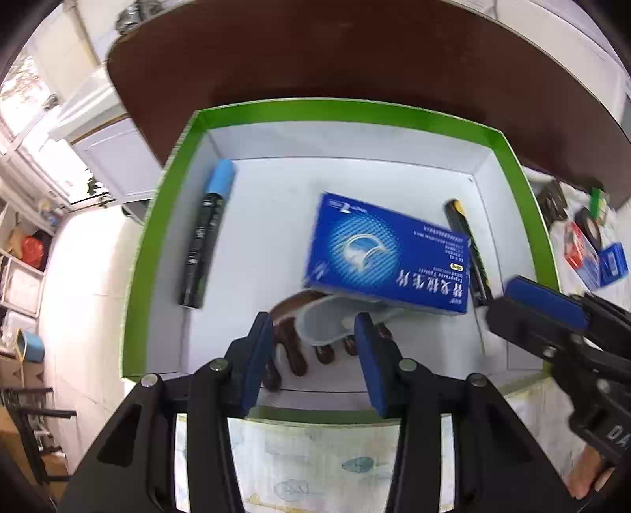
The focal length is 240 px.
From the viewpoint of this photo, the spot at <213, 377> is 6.6 cm away.
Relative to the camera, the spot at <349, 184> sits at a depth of 20.1 cm.
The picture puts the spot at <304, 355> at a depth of 15.6 cm.
